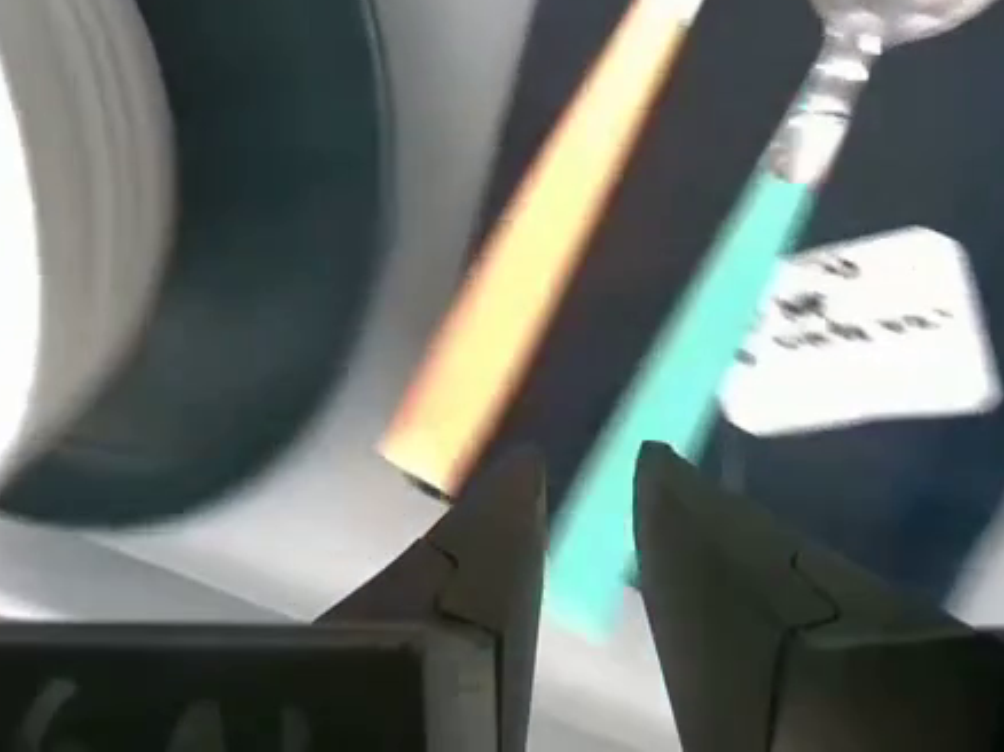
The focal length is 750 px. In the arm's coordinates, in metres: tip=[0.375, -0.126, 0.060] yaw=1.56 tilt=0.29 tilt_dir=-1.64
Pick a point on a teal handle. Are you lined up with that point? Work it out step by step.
Teal handle: pixel (697, 363)
Spot straight below the gripper: (640, 348)
Offset right in the image ~ 0.012 m
Offset up in the image ~ -0.002 m
Image right, in the arm's axes = (cos(yaw), sin(yaw)) = (cos(1.56), sin(1.56)) = (0.011, 1.000)
Image up, in the arm's axes = (-sin(yaw), cos(yaw)) = (-1.000, 0.011)
Move = offset right * image right + offset up * image up = 0.012 * (0.011, 1.000) + (-0.002) * (-1.000, 0.011) = (0.002, 0.012) m
Goal = tip + move = (0.375, -0.126) + (0.002, 0.012) = (0.377, -0.114) m
Distance to move = sqrt(0.002**2 + 0.012**2) = 0.012 m
Lined up (within 0.02 m)? 0.012 < 0.02, so yes
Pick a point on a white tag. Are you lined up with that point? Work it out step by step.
White tag: pixel (858, 335)
Spot straight below the gripper: (640, 348)
Offset right in the image ~ 0.042 m
Offset up in the image ~ 0.005 m
Image right, in the arm's axes = (cos(yaw), sin(yaw)) = (cos(1.56), sin(1.56)) = (0.011, 1.000)
Image up, in the arm's axes = (-sin(yaw), cos(yaw)) = (-1.000, 0.011)
Move = offset right * image right + offset up * image up = 0.042 * (0.011, 1.000) + 0.005 * (-1.000, 0.011) = (-0.005, 0.042) m
Goal = tip + move = (0.375, -0.126) + (-0.005, 0.042) = (0.370, -0.084) m
Distance to move = sqrt((-0.005)**2 + 0.042**2) = 0.042 m
Lined up (within 0.02 m)? 0.042 >= 0.02, so no
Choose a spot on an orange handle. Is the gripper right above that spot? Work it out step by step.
Orange handle: pixel (526, 271)
Spot straight below the gripper: (640, 348)
Offset right in the image ~ -0.025 m
Offset up in the image ~ 0.016 m
Image right, in the arm's axes = (cos(yaw), sin(yaw)) = (cos(1.56), sin(1.56)) = (0.011, 1.000)
Image up, in the arm's axes = (-sin(yaw), cos(yaw)) = (-1.000, 0.011)
Move = offset right * image right + offset up * image up = -0.025 * (0.011, 1.000) + 0.016 * (-1.000, 0.011) = (-0.016, -0.025) m
Goal = tip + move = (0.375, -0.126) + (-0.016, -0.025) = (0.359, -0.151) m
Distance to move = sqrt((-0.016)**2 + (-0.025)**2) = 0.030 m
Lined up (within 0.02 m)? 0.030 >= 0.02, so no
